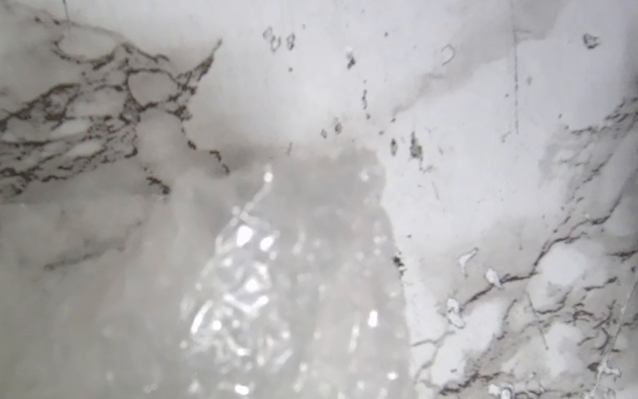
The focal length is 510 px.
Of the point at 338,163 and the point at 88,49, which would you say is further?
the point at 338,163

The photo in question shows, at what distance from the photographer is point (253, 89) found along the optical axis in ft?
0.45

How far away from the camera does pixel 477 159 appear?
6.91 inches

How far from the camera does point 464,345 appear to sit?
165mm

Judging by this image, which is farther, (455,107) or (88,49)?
(455,107)

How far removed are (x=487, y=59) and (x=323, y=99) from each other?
6.0cm

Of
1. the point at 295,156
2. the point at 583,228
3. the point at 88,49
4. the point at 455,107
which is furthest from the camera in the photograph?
the point at 583,228

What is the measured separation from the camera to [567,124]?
198mm

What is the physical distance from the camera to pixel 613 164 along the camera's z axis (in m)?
0.21

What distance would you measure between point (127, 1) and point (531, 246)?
0.14 m

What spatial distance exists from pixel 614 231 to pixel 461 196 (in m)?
0.07

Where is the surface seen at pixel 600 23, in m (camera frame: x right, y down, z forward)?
(0.087, -0.052, 0.212)

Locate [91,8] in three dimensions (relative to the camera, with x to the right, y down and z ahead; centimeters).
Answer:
(-5.3, -4.2, 11.6)

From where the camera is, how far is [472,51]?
0.18 m

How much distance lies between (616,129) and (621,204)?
24mm

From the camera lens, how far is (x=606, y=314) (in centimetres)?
19.9

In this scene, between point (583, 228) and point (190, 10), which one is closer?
point (190, 10)

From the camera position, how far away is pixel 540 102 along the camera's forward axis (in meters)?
0.19

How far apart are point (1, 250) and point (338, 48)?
0.10 meters

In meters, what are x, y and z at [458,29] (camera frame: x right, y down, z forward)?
(0.037, -0.045, 0.177)

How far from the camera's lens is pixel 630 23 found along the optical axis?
0.22 metres

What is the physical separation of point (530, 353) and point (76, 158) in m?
0.15

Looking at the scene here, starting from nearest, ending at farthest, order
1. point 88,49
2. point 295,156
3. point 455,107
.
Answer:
point 88,49 < point 295,156 < point 455,107
